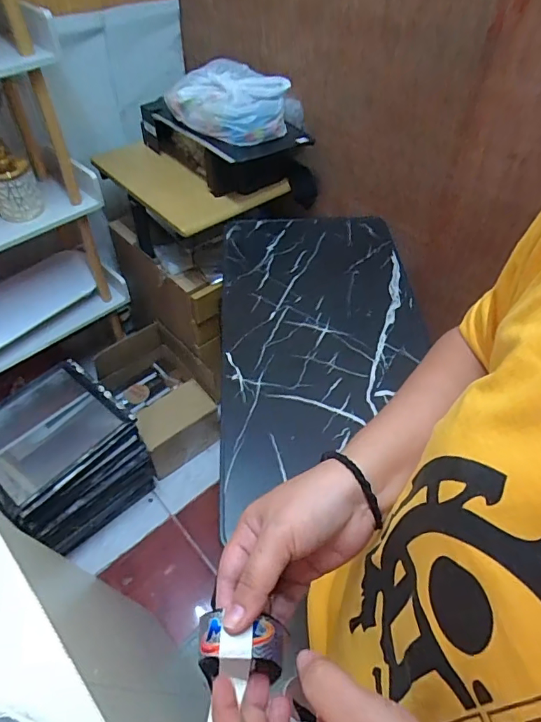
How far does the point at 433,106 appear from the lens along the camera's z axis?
101.1cm

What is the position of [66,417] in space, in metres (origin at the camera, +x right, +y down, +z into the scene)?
(-0.616, 0.170, 1.382)

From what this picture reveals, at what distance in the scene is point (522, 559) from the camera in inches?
7.57

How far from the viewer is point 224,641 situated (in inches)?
10.56

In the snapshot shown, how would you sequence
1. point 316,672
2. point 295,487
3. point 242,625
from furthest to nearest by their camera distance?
point 295,487 > point 242,625 > point 316,672

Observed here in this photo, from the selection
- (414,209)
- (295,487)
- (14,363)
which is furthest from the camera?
(14,363)

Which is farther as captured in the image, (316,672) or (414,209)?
(414,209)

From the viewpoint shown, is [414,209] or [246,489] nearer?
[246,489]

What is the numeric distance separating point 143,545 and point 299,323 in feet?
2.674

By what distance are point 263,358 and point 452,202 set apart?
0.546m

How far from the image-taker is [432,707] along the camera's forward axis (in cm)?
23.5

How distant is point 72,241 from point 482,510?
4.232 feet

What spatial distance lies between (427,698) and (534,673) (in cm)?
7.9

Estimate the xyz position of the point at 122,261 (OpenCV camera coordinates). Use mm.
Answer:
(-473, -316, 1463)

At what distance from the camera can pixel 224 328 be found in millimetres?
927

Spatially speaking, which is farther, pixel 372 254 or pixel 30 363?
pixel 30 363

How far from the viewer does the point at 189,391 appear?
1376 mm

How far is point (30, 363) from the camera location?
1.268 metres

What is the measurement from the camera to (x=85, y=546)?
1231mm

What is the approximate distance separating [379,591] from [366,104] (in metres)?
1.118

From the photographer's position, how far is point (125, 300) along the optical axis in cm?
131.1

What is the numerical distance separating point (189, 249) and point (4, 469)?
32.22 inches

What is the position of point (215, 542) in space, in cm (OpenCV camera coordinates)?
(-15.8, 52.1, 131.2)
